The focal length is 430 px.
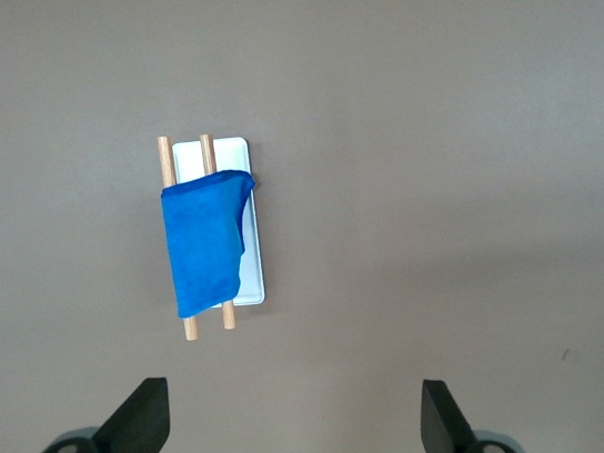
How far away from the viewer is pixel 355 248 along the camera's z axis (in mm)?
620

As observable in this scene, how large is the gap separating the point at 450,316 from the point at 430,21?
1.364ft

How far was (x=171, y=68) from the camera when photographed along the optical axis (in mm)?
608

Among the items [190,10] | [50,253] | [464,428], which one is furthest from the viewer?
[50,253]

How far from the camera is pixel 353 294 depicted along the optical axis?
62.7 cm

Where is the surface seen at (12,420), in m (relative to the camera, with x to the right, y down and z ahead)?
(-0.451, 0.303, 0.676)

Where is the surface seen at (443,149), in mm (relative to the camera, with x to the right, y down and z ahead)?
(199, -108, 599)

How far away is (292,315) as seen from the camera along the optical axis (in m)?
0.635

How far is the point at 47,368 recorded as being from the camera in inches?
26.14

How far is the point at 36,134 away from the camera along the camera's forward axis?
2.060ft

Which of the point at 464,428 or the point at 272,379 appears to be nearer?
the point at 464,428

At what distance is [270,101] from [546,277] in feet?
1.547

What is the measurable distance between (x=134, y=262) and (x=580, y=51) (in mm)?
692

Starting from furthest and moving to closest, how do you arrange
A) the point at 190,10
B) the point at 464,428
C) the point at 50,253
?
the point at 50,253
the point at 190,10
the point at 464,428

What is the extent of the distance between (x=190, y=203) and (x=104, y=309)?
27.2 centimetres

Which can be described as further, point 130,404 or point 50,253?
point 50,253

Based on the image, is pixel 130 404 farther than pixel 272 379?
No

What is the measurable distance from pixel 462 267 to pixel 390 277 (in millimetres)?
106

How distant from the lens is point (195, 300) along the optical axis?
522 mm

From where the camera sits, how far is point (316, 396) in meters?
0.646

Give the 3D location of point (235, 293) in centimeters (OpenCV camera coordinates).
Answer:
(-8.3, 8.5, 54.6)

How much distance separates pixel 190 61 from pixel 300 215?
260 millimetres

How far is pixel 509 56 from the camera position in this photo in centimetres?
58.1
